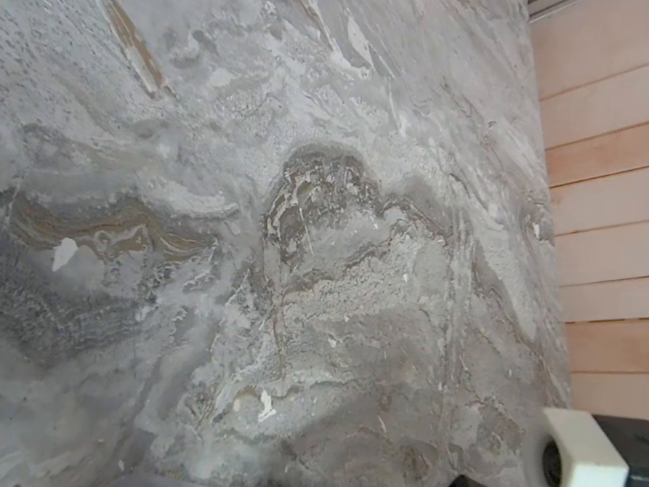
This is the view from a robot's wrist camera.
Who's closer to the camera, the surface at column 525, row 240 or the surface at column 62, row 112? The surface at column 62, row 112
distance camera the surface at column 68, row 379
In inches, please. Approx. 6.8 inches
How far is the surface at column 614, row 399 from me, looking through this camera, in inches? Approx. 26.5 inches
how far away is the surface at column 634, row 456 from the camera in this shot
In inches, please. Approx. 6.9 inches
Length of the straight line joining the surface at column 1, row 388 and the surface at column 68, row 379, in inches? Approx. 0.8 inches
What's the depth to the surface at column 1, row 388, in inches? Approx. 6.2 inches
Quick one: depth of the surface at column 350, row 336, in inches? Approx. 11.8 inches
